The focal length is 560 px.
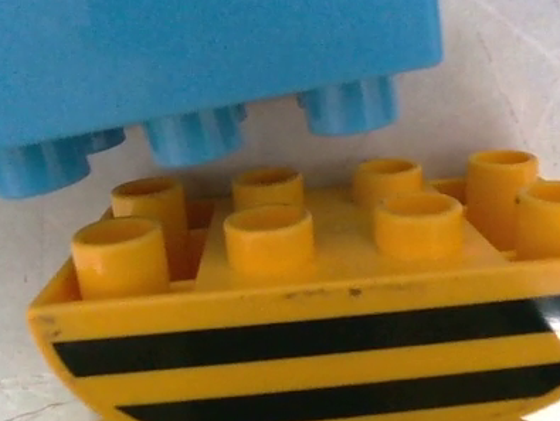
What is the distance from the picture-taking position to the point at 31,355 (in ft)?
0.297

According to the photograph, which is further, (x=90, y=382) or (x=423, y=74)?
(x=423, y=74)

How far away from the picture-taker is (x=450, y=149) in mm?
81

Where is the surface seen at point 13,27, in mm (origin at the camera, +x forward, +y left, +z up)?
(45, 21, 15)

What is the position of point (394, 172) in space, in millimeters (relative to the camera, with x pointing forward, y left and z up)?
(76, -16, 5)

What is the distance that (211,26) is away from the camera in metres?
0.045

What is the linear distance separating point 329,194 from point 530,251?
0.097 ft

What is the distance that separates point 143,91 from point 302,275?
23 millimetres

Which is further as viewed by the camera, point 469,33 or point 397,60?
point 469,33

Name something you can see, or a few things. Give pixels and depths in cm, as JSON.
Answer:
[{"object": "blue brick", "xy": [143, 12], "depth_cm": 4.5}, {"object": "curved brick", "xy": [348, 338], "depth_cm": 5.5}]

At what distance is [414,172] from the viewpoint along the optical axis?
0.071 metres

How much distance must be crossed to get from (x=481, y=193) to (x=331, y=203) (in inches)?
0.79

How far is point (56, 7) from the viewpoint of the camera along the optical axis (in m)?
0.045

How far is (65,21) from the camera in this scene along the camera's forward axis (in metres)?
0.045

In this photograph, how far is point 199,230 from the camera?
74mm

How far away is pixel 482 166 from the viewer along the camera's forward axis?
0.238 feet

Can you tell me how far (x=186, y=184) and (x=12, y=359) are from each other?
41mm
